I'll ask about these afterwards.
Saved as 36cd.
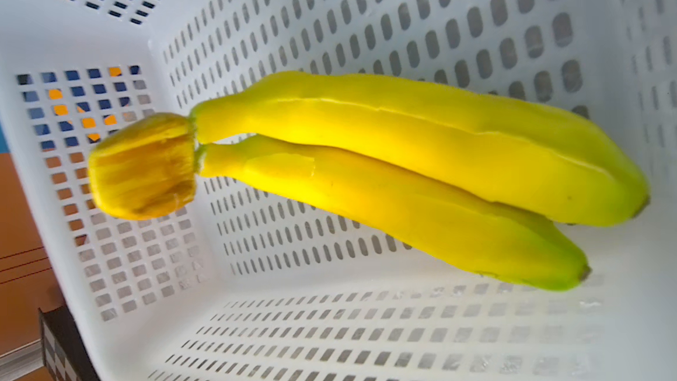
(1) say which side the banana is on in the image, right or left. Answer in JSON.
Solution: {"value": "right"}
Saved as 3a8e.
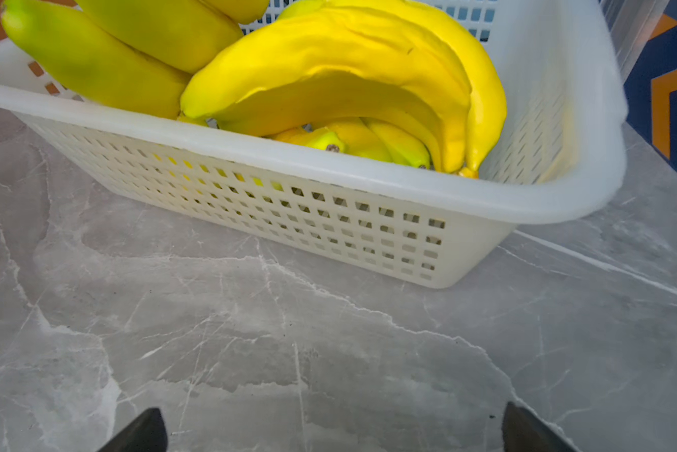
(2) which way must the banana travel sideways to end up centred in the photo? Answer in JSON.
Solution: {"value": "right"}
